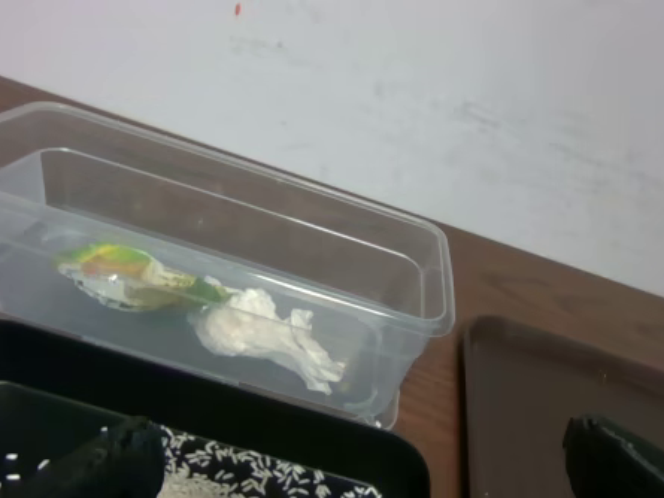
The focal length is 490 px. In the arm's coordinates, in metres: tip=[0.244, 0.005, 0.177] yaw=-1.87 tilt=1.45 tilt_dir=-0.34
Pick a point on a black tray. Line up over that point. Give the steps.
Black tray: at (179, 391)
Going straight down, the gripper lands: below the picture
Error right in the picture ~ -0.057 m
Error up in the picture ~ 0.130 m
Picture right, in the arm's axes = (cos(yaw), sin(yaw)) = (cos(-1.87), sin(-1.87)) = (-0.295, -0.956)
Picture up, in the arm's axes = (-sin(yaw), cos(yaw)) = (0.956, -0.295)
Move = error right * picture right + error up * picture up = -0.057 * (-0.295, -0.956) + 0.130 * (0.956, -0.295) = (0.141, 0.016) m
Target = tip + move = (0.244, 0.005) + (0.141, 0.016) = (0.385, 0.021) m
Distance to move = sqrt(0.141**2 + 0.016**2) = 0.142 m
Lined up already (within 0.02 m)? 0.142 >= 0.02, so no
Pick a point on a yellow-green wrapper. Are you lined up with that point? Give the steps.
Yellow-green wrapper: at (120, 275)
Going straight down, the gripper lands: below the picture
Error right in the picture ~ -0.110 m
Error up in the picture ~ 0.175 m
Picture right, in the arm's axes = (cos(yaw), sin(yaw)) = (cos(-1.87), sin(-1.87)) = (-0.295, -0.956)
Picture up, in the arm's axes = (-sin(yaw), cos(yaw)) = (0.956, -0.295)
Move = error right * picture right + error up * picture up = -0.110 * (-0.295, -0.956) + 0.175 * (0.956, -0.295) = (0.200, 0.054) m
Target = tip + move = (0.244, 0.005) + (0.200, 0.054) = (0.444, 0.059) m
Distance to move = sqrt(0.200**2 + 0.054**2) = 0.207 m
Lined up (within 0.02 m)? 0.207 >= 0.02, so no
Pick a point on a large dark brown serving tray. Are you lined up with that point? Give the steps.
Large dark brown serving tray: at (582, 389)
Going straight down, the gripper lands: below the picture
Error right in the picture ~ 0.267 m
Error up in the picture ~ 0.241 m
Picture right, in the arm's axes = (cos(yaw), sin(yaw)) = (cos(-1.87), sin(-1.87)) = (-0.295, -0.956)
Picture up, in the arm's axes = (-sin(yaw), cos(yaw)) = (0.956, -0.295)
Move = error right * picture right + error up * picture up = 0.267 * (-0.295, -0.956) + 0.241 * (0.956, -0.295) = (0.152, -0.326) m
Target = tip + move = (0.244, 0.005) + (0.152, -0.326) = (0.396, -0.321) m
Distance to move = sqrt(0.152**2 + (-0.326)**2) = 0.360 m
Lined up (within 0.02 m)? 0.360 >= 0.02, so no
